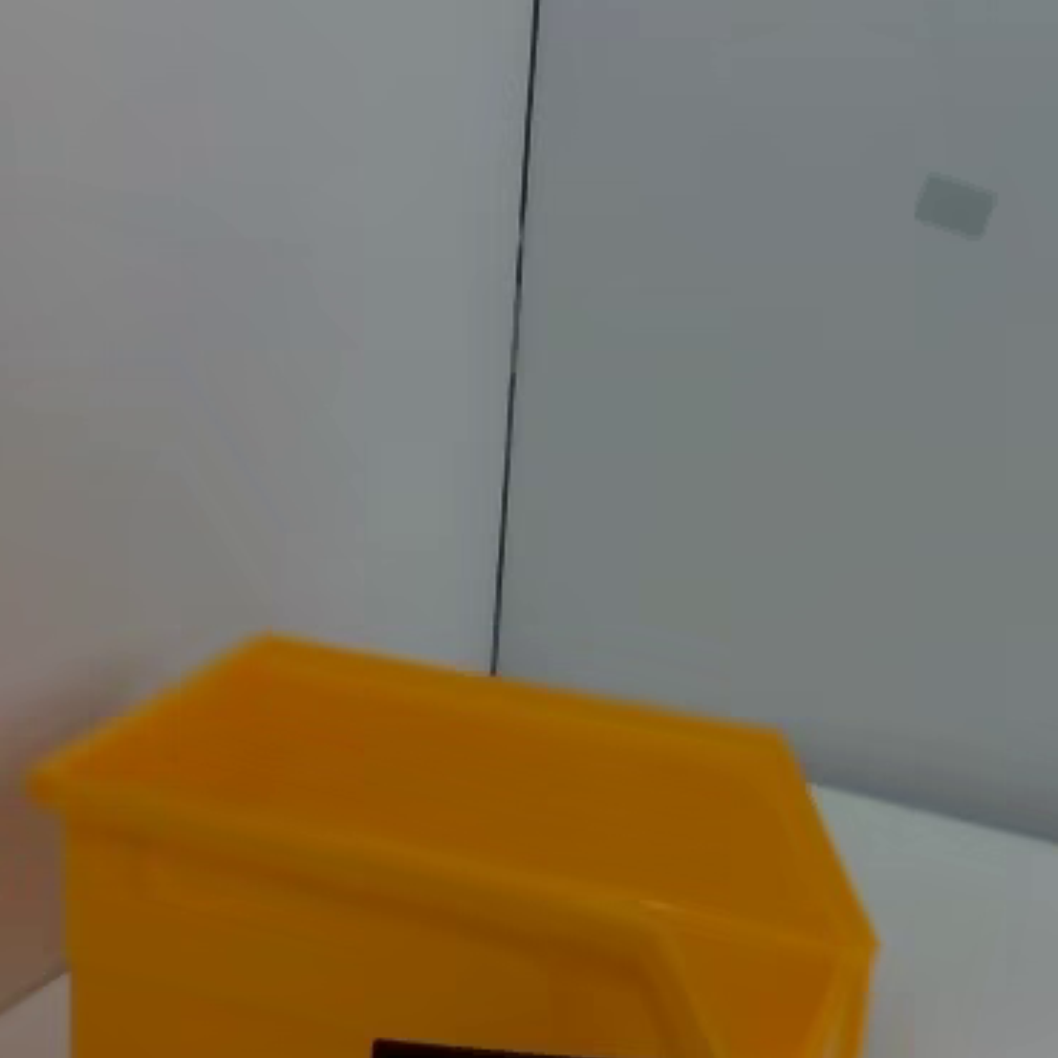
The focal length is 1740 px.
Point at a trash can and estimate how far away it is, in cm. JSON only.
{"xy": [451, 873], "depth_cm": 43.8}
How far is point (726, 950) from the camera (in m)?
0.54
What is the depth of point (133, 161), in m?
0.55
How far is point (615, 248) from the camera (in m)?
0.81
